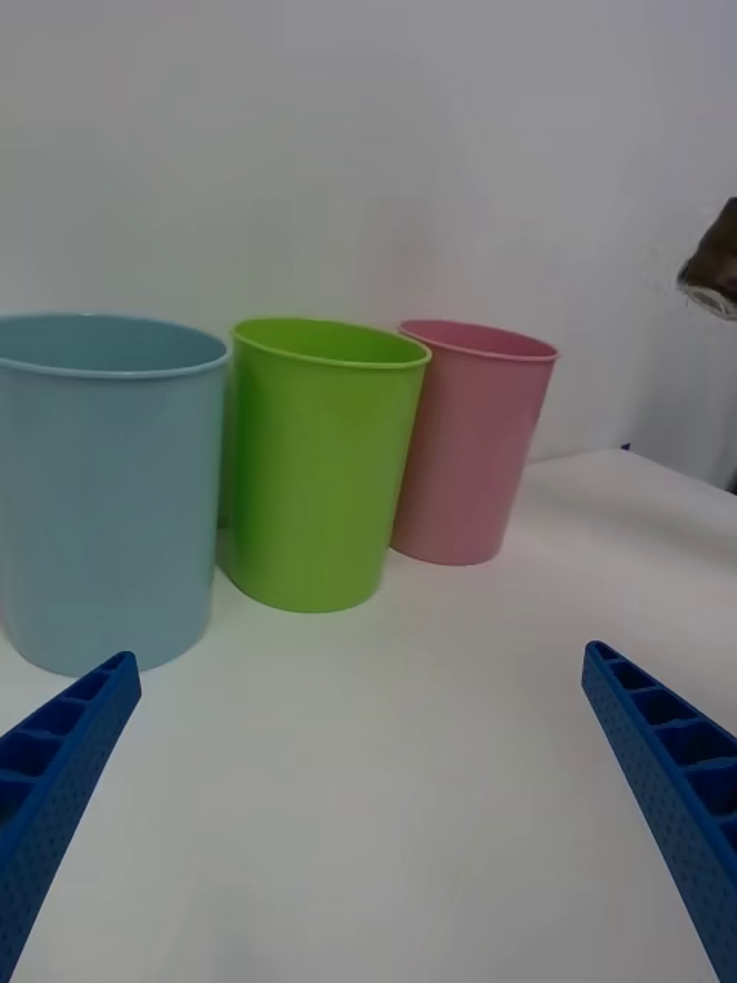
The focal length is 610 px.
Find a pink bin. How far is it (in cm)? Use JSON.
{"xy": [469, 438], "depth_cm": 56.1}
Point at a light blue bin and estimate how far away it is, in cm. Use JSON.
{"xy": [108, 484], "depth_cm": 35.8}
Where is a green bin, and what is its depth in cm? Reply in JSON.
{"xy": [323, 463], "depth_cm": 45.9}
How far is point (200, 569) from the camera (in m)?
0.434
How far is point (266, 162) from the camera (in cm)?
52.2
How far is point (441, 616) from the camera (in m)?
0.536
